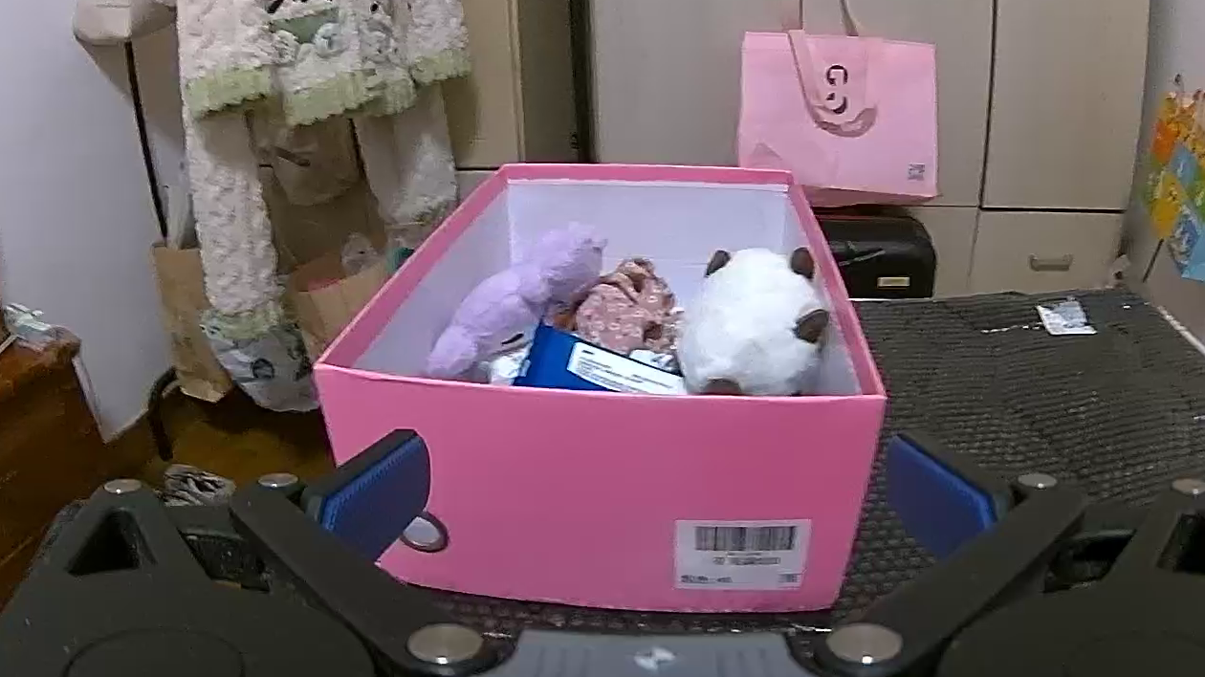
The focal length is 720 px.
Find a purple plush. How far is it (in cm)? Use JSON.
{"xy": [563, 264], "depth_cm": 36.7}
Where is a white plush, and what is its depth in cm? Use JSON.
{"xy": [755, 324], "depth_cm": 32.6}
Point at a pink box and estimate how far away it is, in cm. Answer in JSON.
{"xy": [563, 497], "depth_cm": 24.6}
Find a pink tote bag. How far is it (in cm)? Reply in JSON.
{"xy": [834, 109], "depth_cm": 106.6}
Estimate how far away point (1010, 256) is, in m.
1.258
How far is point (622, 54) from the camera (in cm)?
116.9
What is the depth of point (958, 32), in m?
1.103
